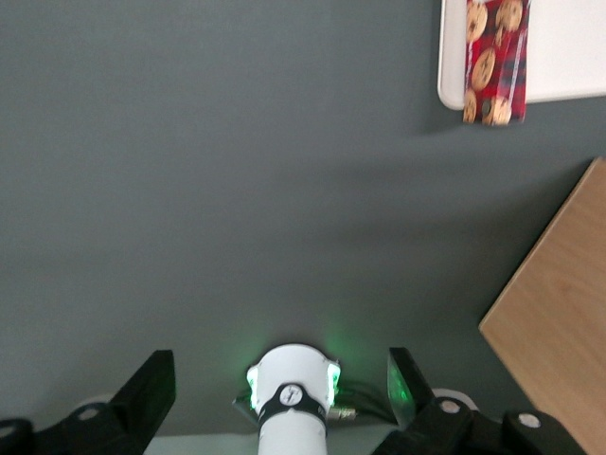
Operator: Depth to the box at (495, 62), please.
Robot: 46.5cm
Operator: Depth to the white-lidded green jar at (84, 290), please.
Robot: Can't see any white-lidded green jar
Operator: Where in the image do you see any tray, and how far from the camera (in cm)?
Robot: (568, 58), 50.9cm
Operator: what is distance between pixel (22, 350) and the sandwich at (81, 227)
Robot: Not in view
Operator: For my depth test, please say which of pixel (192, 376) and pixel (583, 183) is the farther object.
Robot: Pixel (192, 376)
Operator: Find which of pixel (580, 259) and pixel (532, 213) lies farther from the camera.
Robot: Pixel (532, 213)
